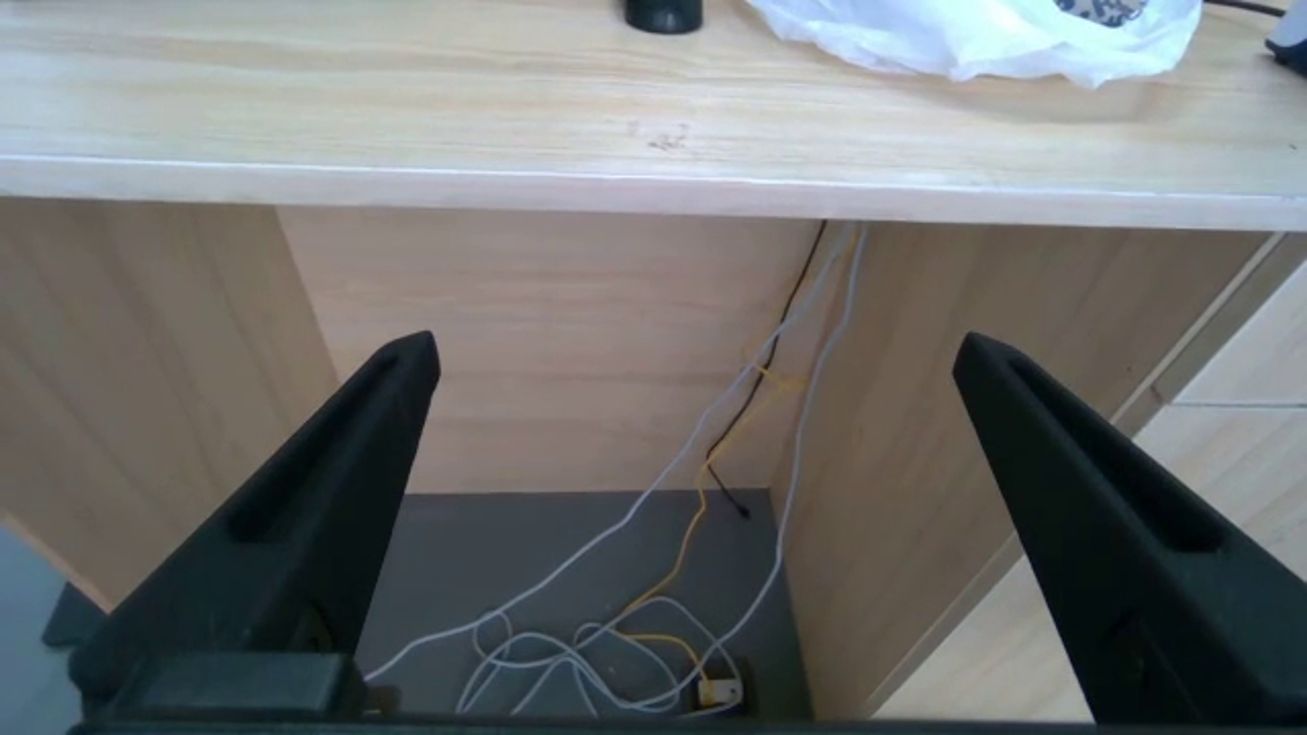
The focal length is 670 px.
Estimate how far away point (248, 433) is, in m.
0.733
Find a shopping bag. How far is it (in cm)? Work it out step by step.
Location: (960, 31)
Endpoints: (811, 43), (1189, 43)
Size in the image = 1189 - 811 = 378 px
Physical size ≈ 20.9 cm
Depth = focal length × physical size / size in the image = 670 × 20.9 / 378 = 37.0 cm
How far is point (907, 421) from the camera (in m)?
0.734
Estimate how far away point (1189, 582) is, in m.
0.076
